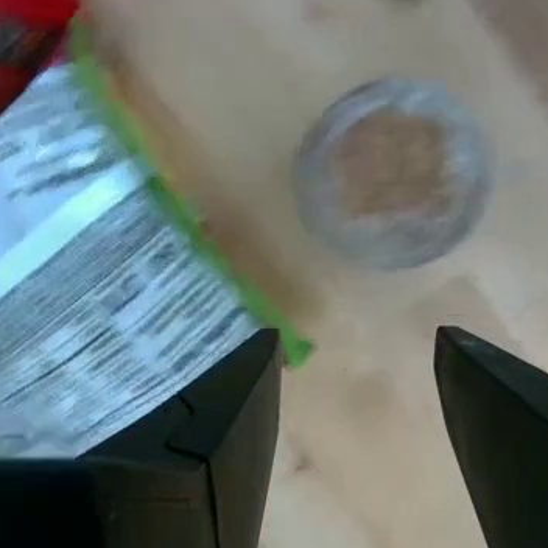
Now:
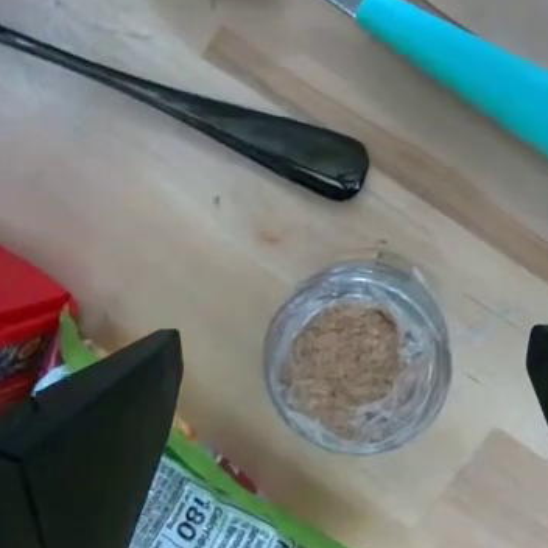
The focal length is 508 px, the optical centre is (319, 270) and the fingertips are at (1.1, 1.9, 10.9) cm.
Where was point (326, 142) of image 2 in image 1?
out of view
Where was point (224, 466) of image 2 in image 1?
[204, 226]
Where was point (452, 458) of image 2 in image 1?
[415, 291]
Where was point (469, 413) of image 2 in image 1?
[455, 261]
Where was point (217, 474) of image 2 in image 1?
[197, 226]
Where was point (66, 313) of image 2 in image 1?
[77, 19]
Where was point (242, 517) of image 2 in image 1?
[211, 271]
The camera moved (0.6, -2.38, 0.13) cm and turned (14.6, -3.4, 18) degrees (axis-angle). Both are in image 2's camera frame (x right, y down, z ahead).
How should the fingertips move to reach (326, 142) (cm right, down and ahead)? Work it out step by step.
Match in image 1: out of view, so can't triangulate
Depth ≈ 14.7 cm
Right of the camera = (x - centre x) · depth / focal length = (326 - 319) · 14.7 / 508 = 0.2 cm
Down from the camera = (y - centre y) · depth / focal length = (142 - 270) · 14.7 / 508 = -3.7 cm
Offset = (right, down, depth) - fingertips = (0.2, -3.7, 14.7) - (1.1, 1.9, 10.9) = (-0.9, -5.6, 3.8) cm
If I closed now, would that point be between the fingertips? no
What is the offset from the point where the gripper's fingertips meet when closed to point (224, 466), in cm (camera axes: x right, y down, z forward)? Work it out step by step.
Match in image 1: (204, 226)
Lens distortion: small
With the camera's turn undone = (204, 226) rotated by (-14.6, 3.4, -18) degrees = (246, 388)
Parallax in y = 388 - 466 = -78 px
Pixels from centre = 388 - 270 = 118 px
Depth = (focal length · move down - pixels from centre · move ahead) / parallax = (508 · (-2.38) - 118 · 0.13) / (-78) = (-1209.04 - 15.34) / (-78) = -1224.38 / (-78) = 15.7 cm
Right of the camera = (x - centre x) · depth / focal length = (224 - 319) · 15.7 / 508 = -2.9 cm
Down from the camera = (y - centre y) · depth / focal length = (466 - 270) · 15.7 / 508 = 6.1 cm
Offset = (right, down, depth) - fingertips = (-2.9, 6.1, 15.7) - (1.1, 1.9, 10.9) = (-4.0, 4.2, 4.8) cm
If I closed now, would that point be between the fingertips? no
